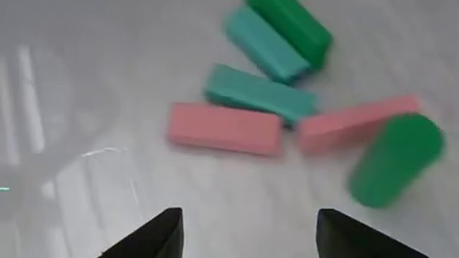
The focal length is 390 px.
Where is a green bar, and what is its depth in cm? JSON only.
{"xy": [290, 16], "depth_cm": 27.1}
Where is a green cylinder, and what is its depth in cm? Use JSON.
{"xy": [393, 158], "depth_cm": 19.2}
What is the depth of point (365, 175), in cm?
21.9
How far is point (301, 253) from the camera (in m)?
0.225
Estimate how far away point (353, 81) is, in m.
0.279
